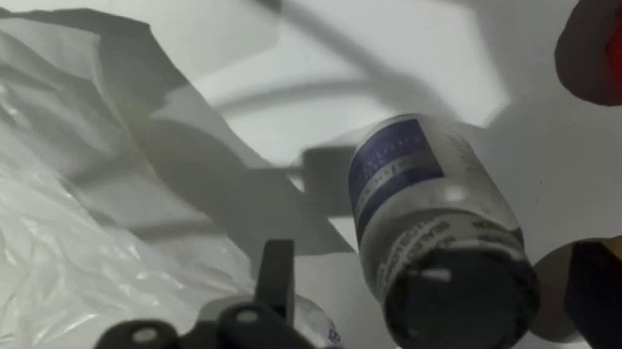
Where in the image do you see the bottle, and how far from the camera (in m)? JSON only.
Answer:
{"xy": [431, 191], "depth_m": 0.168}

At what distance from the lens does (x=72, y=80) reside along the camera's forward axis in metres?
0.17

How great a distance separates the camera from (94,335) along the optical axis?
0.819ft

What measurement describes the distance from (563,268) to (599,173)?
44mm

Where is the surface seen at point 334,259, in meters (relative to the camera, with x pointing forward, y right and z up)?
(0.246, 0.009, -0.034)

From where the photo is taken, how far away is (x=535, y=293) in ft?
0.52

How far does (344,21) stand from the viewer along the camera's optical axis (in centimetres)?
20.4

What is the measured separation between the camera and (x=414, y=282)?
0.500ft

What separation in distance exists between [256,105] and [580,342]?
0.578 ft

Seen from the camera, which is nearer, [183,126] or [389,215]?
[389,215]

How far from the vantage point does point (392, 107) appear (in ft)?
0.71

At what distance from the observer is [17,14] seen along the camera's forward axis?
0.668 ft

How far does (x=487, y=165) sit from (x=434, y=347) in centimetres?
8.9

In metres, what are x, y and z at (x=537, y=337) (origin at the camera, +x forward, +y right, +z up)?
(0.264, 0.099, -0.072)

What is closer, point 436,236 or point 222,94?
point 436,236

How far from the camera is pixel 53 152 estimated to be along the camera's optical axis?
159mm

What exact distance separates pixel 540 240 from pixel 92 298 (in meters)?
0.18

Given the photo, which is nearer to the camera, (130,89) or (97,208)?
(97,208)
